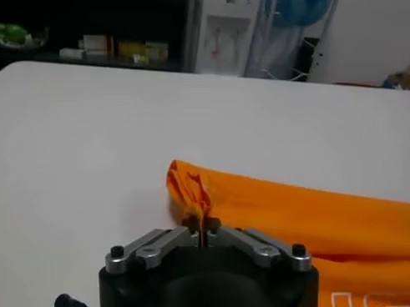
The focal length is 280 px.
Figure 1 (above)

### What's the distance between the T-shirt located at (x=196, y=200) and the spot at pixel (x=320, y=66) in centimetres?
213.3 centimeters.

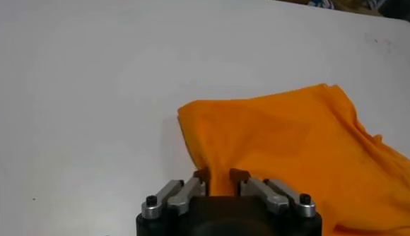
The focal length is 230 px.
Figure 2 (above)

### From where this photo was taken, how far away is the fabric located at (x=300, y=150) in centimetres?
28.6 centimeters.

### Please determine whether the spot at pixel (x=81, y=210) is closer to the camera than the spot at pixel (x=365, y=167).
Yes.

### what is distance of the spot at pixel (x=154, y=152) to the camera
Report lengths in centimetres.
24.0 centimeters.

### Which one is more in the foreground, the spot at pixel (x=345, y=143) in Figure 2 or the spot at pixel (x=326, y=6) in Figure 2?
The spot at pixel (x=345, y=143) in Figure 2.

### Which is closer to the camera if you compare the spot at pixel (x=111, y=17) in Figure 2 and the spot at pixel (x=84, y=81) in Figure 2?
The spot at pixel (x=84, y=81) in Figure 2.

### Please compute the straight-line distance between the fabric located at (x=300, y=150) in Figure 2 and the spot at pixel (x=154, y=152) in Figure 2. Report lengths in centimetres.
17.7 centimeters.

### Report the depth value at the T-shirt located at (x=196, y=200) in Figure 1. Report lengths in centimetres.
25.7 centimeters.

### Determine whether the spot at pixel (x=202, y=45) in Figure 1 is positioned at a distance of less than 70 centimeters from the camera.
No.

